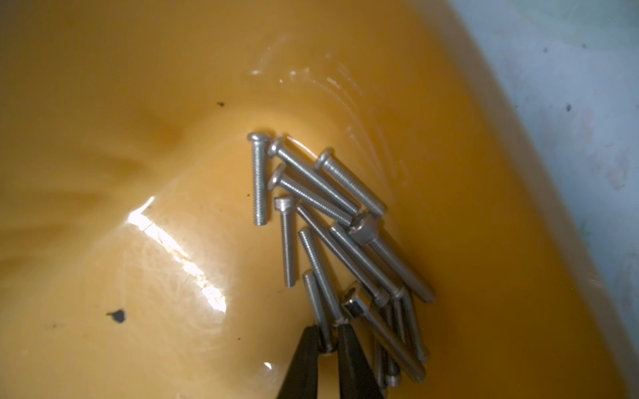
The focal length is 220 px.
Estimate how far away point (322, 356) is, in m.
0.10
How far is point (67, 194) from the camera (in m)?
0.07
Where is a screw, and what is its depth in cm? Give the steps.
Position in the image: (327, 162)
Edges: (320, 155), (381, 216)
Span in pixels = √((381 − 320)² + (216 − 155)²) = 86 px
Physical span ≈ 3.4 cm
Depth = focal length × physical span / span in pixels = 220 × 3.4 / 86 = 8.7 cm
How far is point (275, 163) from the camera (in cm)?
8.8
